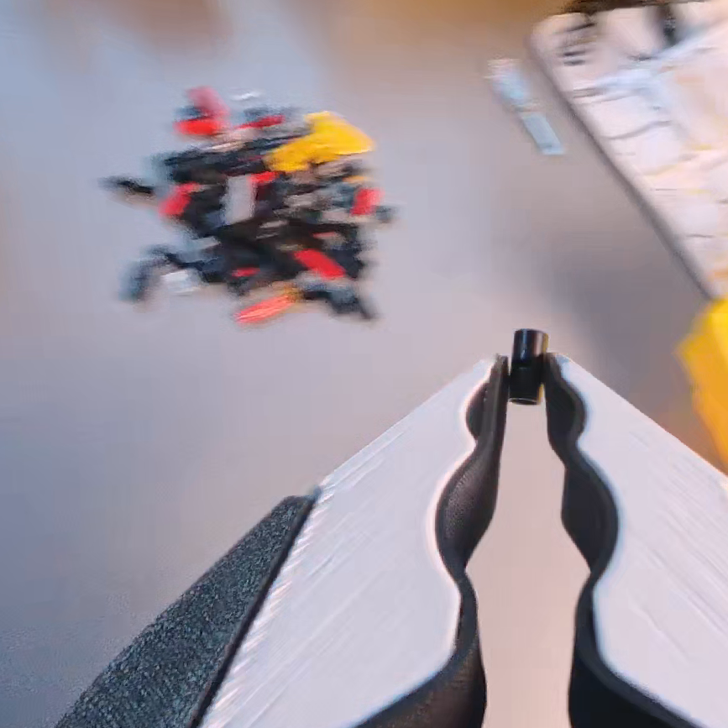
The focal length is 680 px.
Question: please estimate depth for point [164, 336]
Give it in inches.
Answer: Estimated at 10.3 inches.

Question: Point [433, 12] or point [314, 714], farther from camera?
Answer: point [433, 12]

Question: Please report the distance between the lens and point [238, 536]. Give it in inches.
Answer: About 8.9 inches from the camera.

